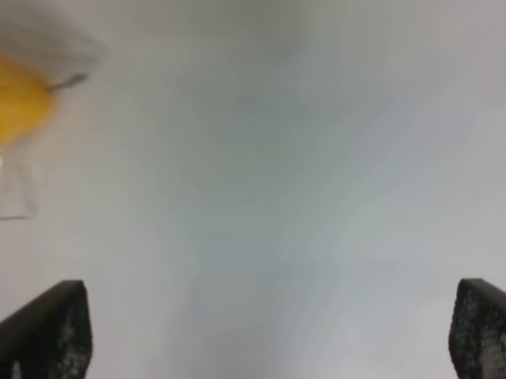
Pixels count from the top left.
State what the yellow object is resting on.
The yellow object appears to be resting on a plain, pale grey surface.
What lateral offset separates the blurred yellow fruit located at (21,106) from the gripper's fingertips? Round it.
I'd say 13 centimeters left.
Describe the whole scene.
The photo is a blurry view of a mostly empty, pale grey surface. A rounded yellow-orange object with a dark stem-like piece is partly visible at the upper left, with a faint pale outlined shape below it. Dark, textured gripper tips show at the two lower corners.
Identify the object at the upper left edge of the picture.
It is a blurry, rounded yellow-orange object with a short dark stem-like piece, possibly a fruit.
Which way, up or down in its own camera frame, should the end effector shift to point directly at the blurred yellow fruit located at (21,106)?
Direction: up.
